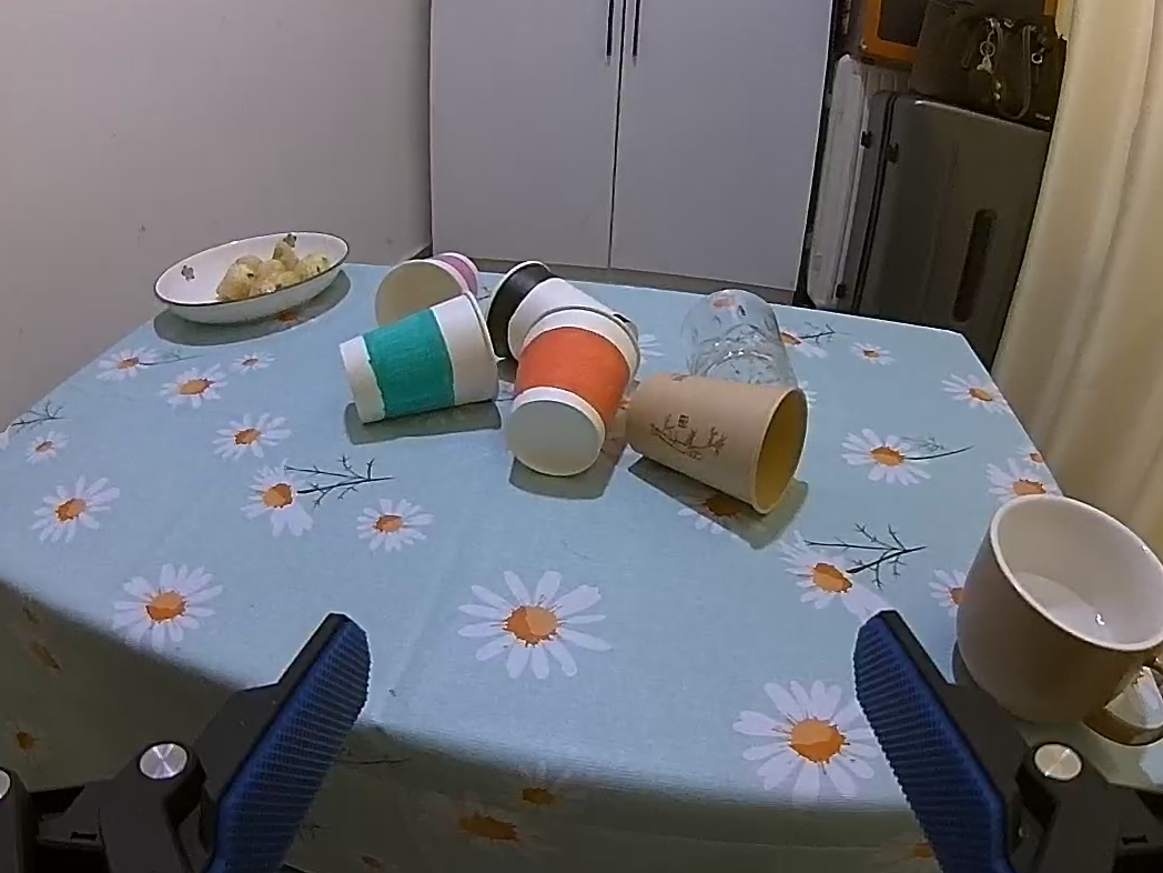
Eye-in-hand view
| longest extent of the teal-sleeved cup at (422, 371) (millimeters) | 92 |
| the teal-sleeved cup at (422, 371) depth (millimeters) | 407 |
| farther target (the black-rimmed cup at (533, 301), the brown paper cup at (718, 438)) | black-rimmed cup |
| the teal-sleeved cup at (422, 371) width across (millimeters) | 62 |
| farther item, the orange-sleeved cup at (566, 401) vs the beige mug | orange-sleeved cup |
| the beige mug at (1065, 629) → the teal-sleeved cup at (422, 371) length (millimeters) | 367 |
